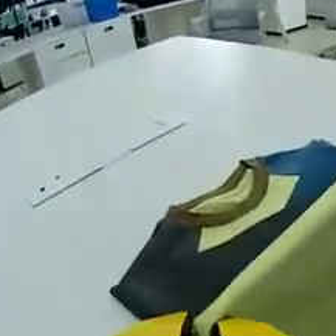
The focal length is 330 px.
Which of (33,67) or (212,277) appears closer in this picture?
(212,277)

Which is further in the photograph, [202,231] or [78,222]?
[78,222]

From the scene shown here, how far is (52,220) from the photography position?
1.357 feet

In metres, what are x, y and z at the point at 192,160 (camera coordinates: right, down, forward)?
(0.035, -0.011, 0.463)

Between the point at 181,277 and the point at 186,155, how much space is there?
0.731ft

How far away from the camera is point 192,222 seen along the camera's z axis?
0.354 meters

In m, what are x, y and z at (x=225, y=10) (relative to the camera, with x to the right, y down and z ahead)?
(0.488, -1.419, 2.654)

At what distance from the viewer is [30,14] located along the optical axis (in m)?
4.921

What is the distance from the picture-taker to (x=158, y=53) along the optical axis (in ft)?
3.342

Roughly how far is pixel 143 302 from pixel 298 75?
1.966 feet

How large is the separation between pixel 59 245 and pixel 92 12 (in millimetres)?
2487

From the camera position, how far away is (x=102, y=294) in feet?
0.986

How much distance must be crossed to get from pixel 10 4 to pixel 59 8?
307.9 cm

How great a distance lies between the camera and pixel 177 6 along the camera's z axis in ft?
9.758

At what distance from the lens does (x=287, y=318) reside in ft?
0.418

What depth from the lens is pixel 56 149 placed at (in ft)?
1.934

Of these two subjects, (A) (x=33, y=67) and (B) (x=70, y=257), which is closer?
(B) (x=70, y=257)

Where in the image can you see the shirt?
(305, 225)
